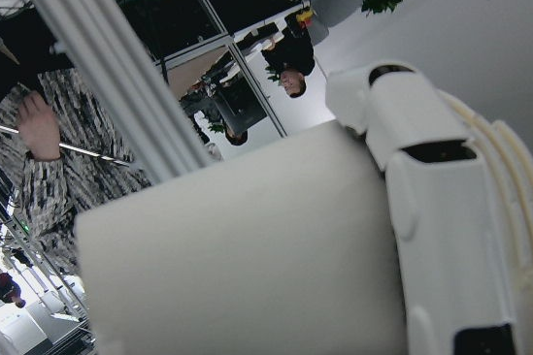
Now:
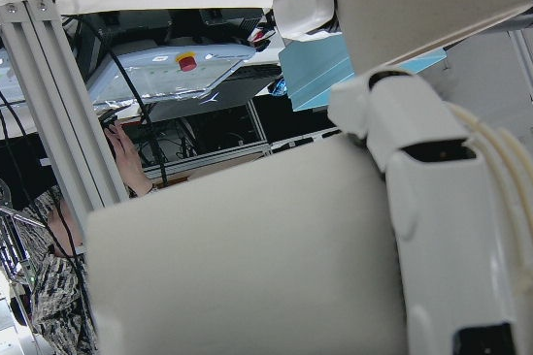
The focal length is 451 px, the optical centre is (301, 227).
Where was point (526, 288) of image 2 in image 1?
moved
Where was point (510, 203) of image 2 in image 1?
moved
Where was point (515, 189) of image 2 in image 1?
moved
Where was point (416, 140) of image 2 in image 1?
moved
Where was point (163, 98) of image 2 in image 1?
out of view
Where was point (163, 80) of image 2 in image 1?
out of view
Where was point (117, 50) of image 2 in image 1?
out of view
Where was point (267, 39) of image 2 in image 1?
out of view
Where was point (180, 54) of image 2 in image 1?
out of view
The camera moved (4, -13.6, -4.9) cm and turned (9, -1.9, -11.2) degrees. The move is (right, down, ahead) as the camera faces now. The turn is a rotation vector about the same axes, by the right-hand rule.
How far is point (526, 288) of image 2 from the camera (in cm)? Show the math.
In image 1: it moved, so can't triangulate
Estimated depth ≈ 9.0 cm
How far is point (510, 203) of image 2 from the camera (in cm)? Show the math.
In image 1: it moved, so can't triangulate
Estimated depth ≈ 8.9 cm
